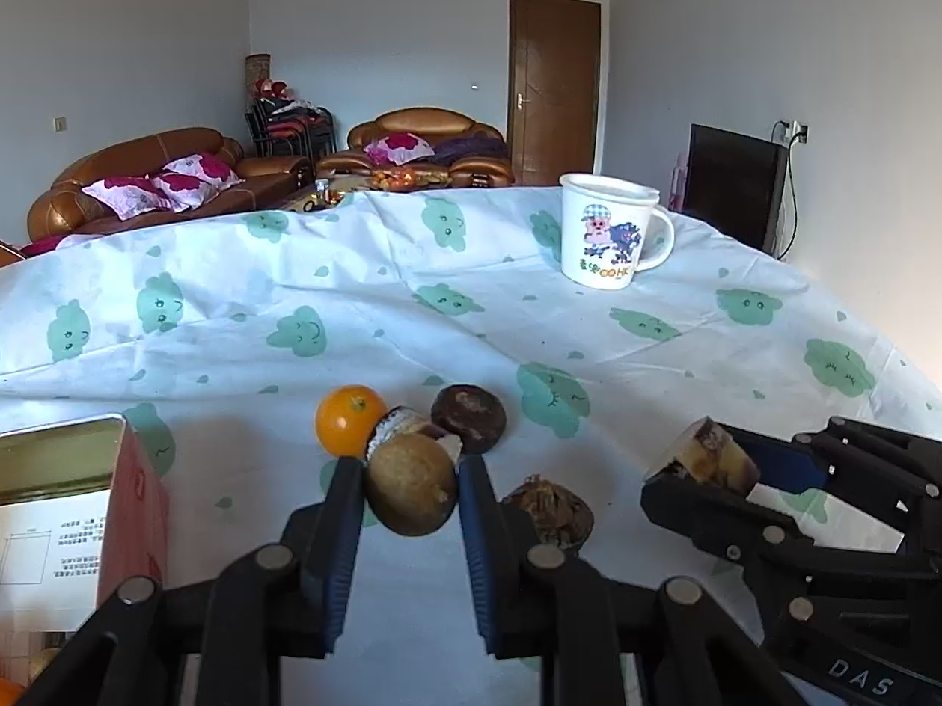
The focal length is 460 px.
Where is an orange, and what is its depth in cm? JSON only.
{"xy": [349, 412], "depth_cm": 20.5}
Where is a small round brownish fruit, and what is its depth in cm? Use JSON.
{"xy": [412, 476], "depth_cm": 11.1}
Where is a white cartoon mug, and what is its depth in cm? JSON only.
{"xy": [607, 213], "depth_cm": 36.7}
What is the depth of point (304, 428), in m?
0.24
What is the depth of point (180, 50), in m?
2.79
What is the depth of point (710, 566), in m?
0.15
